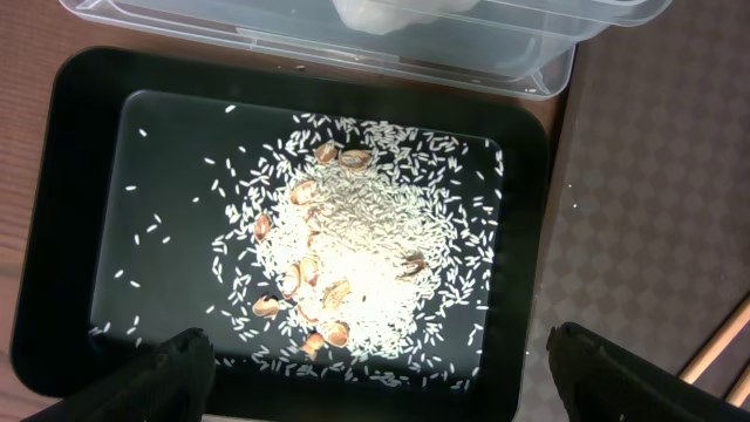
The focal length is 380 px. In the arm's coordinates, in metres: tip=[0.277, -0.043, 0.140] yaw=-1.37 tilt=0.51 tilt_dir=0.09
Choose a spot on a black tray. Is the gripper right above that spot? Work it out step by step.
Black tray: pixel (61, 361)
Where the gripper would land: (360, 277)
Gap right in the picture: about -0.170 m
Gap up in the picture: about -0.048 m
Picture right, in the arm's axes = (cos(yaw), sin(yaw)) = (cos(-1.37), sin(-1.37)) = (0.199, -0.980)
Picture up, in the arm's axes = (-sin(yaw), cos(yaw)) = (0.980, 0.199)
Move = gap right * picture right + gap up * picture up = -0.170 * (0.199, -0.980) + (-0.048) * (0.980, 0.199) = (-0.081, 0.157) m
Goal = tip + move = (0.277, -0.043) + (-0.081, 0.157) = (0.196, 0.114) m
Length of the move = sqrt((-0.081)^2 + 0.157^2) = 0.177 m
Lined up (within 0.02 m)? 0.177 >= 0.02, so no
